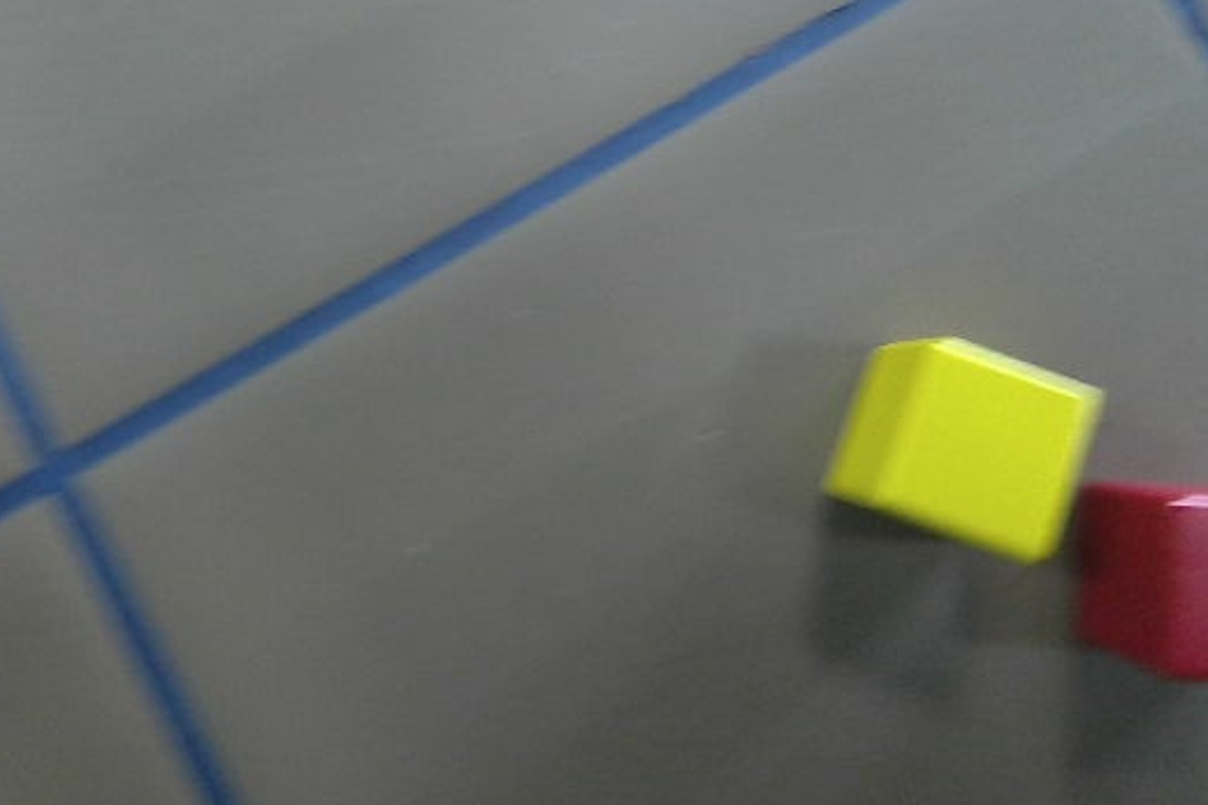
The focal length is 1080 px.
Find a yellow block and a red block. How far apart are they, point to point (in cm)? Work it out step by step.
Yellow block: pixel (965, 444), depth: about 30.2 cm
Red block: pixel (1155, 578), depth: about 30.9 cm
Offset in the image plane: about 7.1 cm
Depth offset = 30.9 - 30.2 = 0.7 cm
Distance = sqrt(offset in the image plane^2 + depth offset^2) = sqrt(7.1^2 + 0.7^2) = 7.1 cm
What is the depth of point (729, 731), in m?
0.341
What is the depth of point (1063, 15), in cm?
36.6
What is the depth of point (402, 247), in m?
0.359
